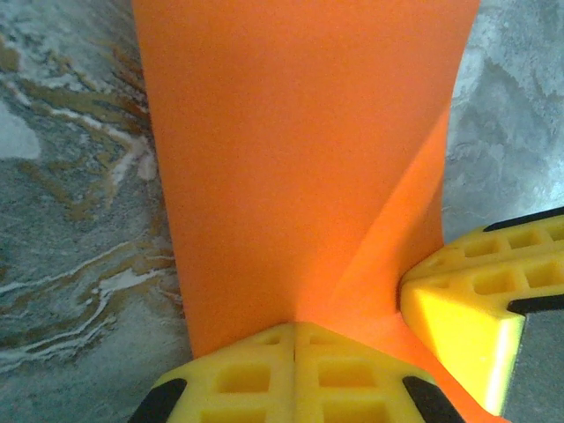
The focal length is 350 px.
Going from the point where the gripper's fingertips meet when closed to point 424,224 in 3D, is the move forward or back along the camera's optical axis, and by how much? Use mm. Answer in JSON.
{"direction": "forward", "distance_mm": 25}

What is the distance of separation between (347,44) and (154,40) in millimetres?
44

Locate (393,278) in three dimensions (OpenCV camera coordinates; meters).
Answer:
(0.035, 0.022, 0.114)

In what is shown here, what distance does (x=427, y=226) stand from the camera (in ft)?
0.39

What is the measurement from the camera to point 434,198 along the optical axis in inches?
4.68

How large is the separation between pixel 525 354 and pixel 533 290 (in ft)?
0.05

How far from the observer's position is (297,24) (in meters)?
0.07

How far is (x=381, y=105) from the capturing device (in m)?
0.09

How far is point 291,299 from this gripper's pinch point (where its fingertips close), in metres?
0.01

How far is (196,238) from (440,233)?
0.09 metres

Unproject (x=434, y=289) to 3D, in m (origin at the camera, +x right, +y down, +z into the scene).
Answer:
(0.045, 0.024, 0.105)

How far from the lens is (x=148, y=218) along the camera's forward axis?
66 millimetres

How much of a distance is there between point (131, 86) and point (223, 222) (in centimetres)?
3.1

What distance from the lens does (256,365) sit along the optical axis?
7.0cm

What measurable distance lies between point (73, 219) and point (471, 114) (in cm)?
12.7

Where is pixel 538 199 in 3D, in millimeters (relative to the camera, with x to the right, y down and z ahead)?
(130, -6, 176)

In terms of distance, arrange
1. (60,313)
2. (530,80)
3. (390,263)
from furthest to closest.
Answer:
1. (530,80)
2. (390,263)
3. (60,313)

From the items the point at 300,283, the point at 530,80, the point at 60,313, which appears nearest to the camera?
the point at 60,313

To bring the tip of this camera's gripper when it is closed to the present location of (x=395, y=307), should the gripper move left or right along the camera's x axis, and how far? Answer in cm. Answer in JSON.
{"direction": "right", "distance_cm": 3.6}

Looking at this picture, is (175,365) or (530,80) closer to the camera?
(175,365)

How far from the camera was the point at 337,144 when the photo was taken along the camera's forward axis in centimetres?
8.7

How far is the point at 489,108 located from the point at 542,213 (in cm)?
4.3

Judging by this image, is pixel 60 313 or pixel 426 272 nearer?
pixel 60 313

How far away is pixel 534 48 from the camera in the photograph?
14.1 cm

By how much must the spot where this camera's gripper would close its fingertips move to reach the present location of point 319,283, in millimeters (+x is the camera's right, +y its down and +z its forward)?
(8, -16, 0)

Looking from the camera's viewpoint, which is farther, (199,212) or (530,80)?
(530,80)

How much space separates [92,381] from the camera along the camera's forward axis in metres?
0.07
